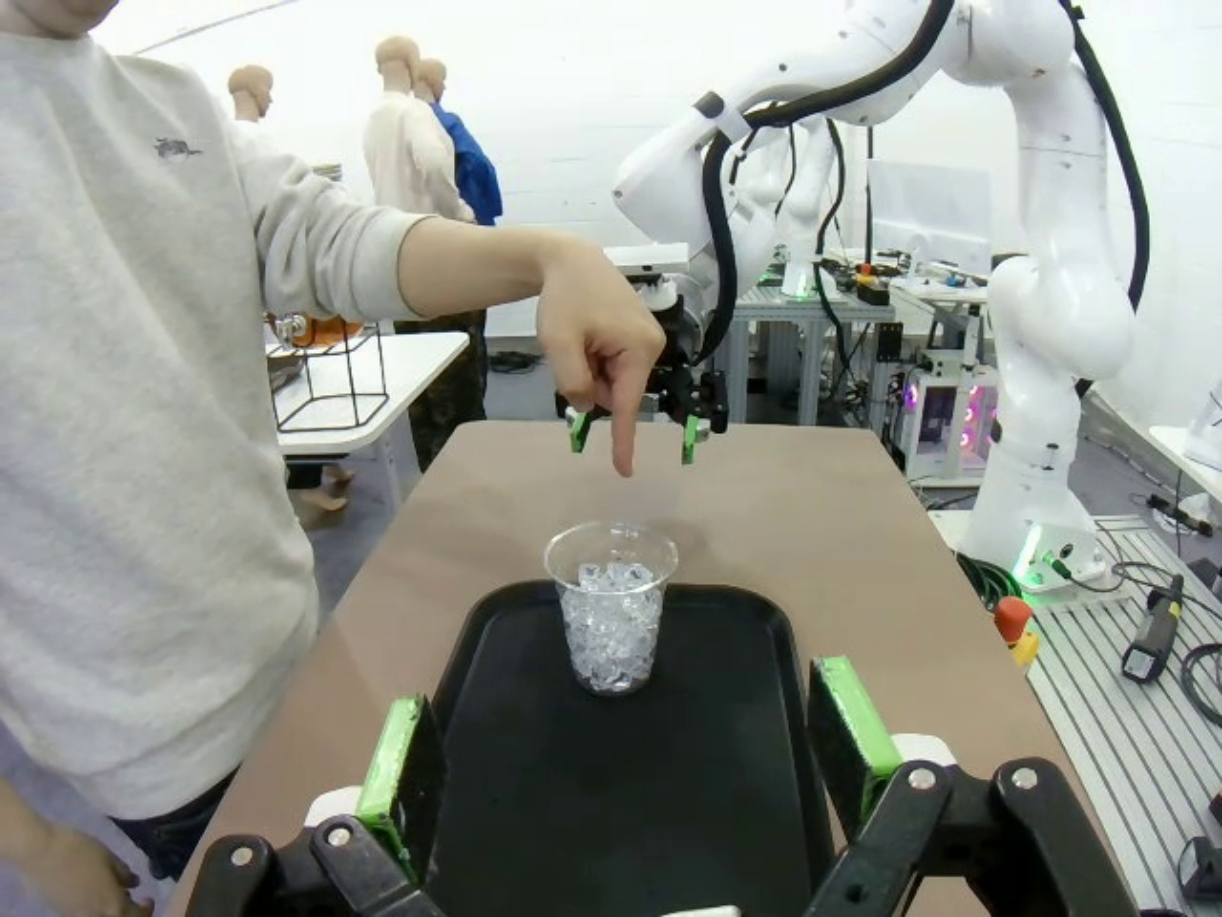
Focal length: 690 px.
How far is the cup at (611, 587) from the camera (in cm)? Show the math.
Physical span ≈ 12.5 cm
Opposite edges: (611, 524), (611, 694)
Span in the image = 694 - 524 = 170 px
Depth = focal length · physical span / span in the image = 690 · 12.5 / 170 = 50.7 cm
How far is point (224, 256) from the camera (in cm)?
43.4
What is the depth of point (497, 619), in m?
0.57
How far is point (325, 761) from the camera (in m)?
0.42
